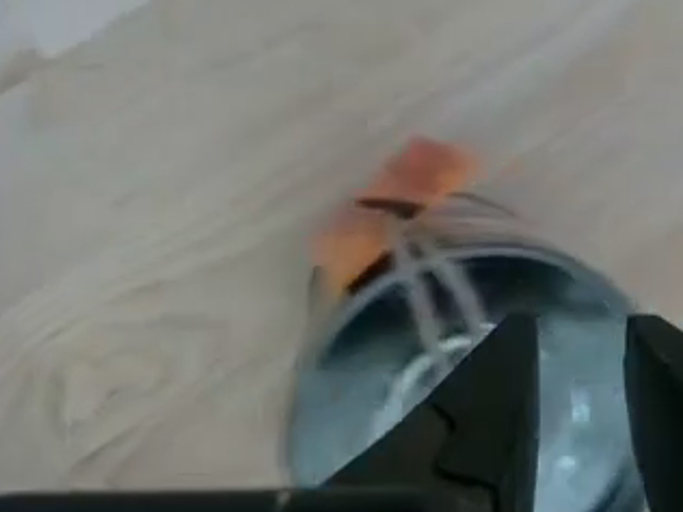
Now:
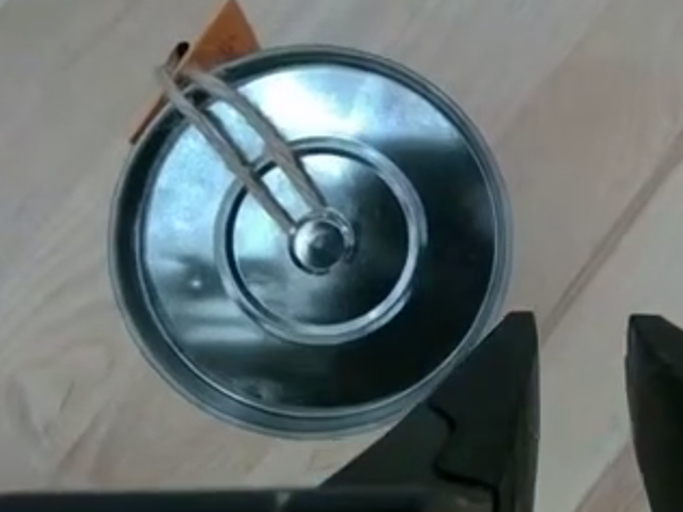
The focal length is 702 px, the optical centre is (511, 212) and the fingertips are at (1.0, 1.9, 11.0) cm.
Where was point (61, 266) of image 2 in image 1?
[144, 270]
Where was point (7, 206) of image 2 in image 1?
[109, 195]
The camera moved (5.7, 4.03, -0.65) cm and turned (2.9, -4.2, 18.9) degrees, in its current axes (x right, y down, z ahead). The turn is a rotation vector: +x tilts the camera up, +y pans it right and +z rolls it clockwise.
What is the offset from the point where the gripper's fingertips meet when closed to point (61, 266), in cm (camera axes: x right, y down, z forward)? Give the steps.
In image 1: (144, 270)
Lens distortion: small
With the camera's turn undone = (144, 270) rotated by (-2.9, 4.2, -18.9) degrees = (246, 408)
Shift in x = 246 - 61 = 185 px
Pixels from centre = 246 - 511 = -265 px
Depth = (focal length * move right - pixels from centre * move ahead) / shift = (702 * 5.7 - (-265) * (-0.65)) / 185 = (4001.4 - 172.25) / 185 = 3829.15 / 185 = 20.7 cm
Right of the camera = (x - centre x) * depth / focal length = (61 - 511) * 20.7 / 702 = -13.3 cm
Down from the camera = (y - centre y) * depth / focal length = (266 - 212) * 20.7 / 702 = 1.6 cm
Offset = (right, down, depth) - fingertips = (-13.3, 1.6, 20.7) - (1.0, 1.9, 11.0) = (-14.3, -0.3, 9.7) cm
Between the fingers? no
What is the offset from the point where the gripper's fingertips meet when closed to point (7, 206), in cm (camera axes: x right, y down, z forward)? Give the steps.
In image 1: (109, 195)
Lens distortion: small
With the camera's turn undone = (109, 195) rotated by (-2.9, 4.2, -18.9) degrees = (193, 349)
Shift in x = 193 - 7 = 186 px
Pixels from centre = 193 - 511 = -318 px
Depth = (focal length * move right - pixels from centre * move ahead) / shift = (702 * 5.7 - (-318) * (-0.65)) / 186 = (4001.4 - 206.7) / 186 = 3794.7 / 186 = 20.4 cm
Right of the camera: about -14.8 cm
Down from the camera: about -0.2 cm
Offset = (right, down, depth) - fingertips = (-14.8, -0.2, 20.4) - (1.0, 1.9, 11.0) = (-15.8, -2.1, 9.4) cm
Between the fingers? no
